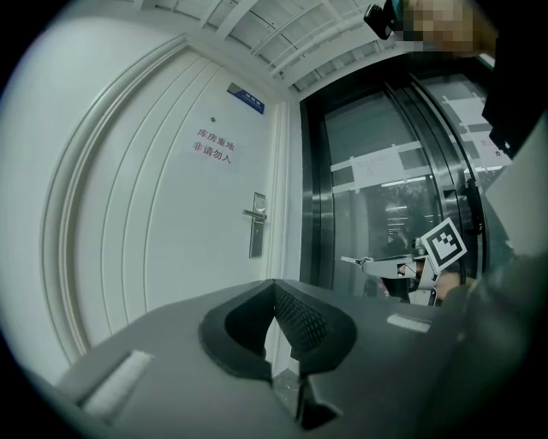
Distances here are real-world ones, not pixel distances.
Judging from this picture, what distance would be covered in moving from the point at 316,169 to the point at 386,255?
731 mm

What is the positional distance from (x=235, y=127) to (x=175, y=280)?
2.498 feet

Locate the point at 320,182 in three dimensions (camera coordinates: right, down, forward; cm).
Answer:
(34.2, -25.9, 91.1)

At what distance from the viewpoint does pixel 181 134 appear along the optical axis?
0.415 m

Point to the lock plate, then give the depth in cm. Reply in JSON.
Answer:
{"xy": [256, 225], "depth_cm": 62.6}

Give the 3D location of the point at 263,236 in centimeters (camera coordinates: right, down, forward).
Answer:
(-5.7, 9.8, 64.5)

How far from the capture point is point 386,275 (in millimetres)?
182

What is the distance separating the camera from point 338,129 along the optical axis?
869 mm

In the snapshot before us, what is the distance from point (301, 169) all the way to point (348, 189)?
36.1 centimetres

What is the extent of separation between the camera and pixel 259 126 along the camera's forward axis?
714 millimetres

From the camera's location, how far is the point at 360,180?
2.351ft

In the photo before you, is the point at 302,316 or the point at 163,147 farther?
the point at 163,147

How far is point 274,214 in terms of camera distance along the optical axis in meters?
0.682

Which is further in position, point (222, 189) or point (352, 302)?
point (222, 189)

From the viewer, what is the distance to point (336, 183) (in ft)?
2.727

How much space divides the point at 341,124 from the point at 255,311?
4.152ft

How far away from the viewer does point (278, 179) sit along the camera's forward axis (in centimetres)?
72.2

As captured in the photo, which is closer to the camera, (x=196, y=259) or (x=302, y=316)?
(x=302, y=316)
